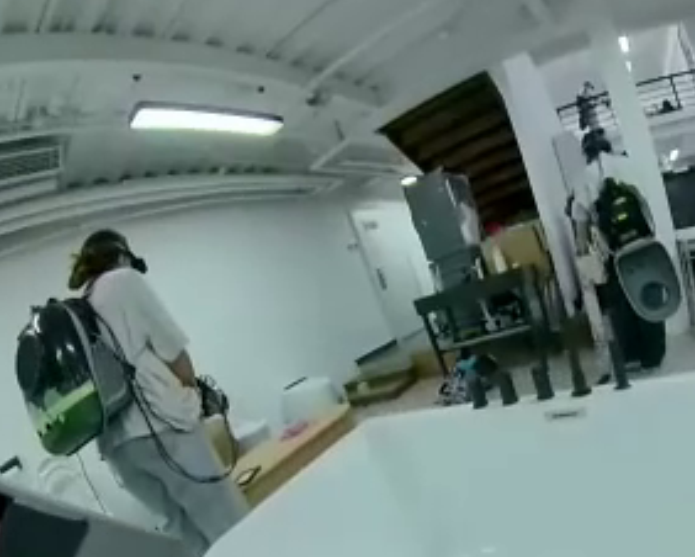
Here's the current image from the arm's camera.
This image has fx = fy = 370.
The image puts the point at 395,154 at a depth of 477 centimeters.
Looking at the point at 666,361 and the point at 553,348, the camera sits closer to the point at 666,361.
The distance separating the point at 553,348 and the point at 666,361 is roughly 106 centimeters.
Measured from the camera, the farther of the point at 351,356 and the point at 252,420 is the point at 351,356.
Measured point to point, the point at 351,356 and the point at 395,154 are 248 centimeters apart.
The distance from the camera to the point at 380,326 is 488 centimeters.
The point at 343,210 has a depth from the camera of 500 centimeters.
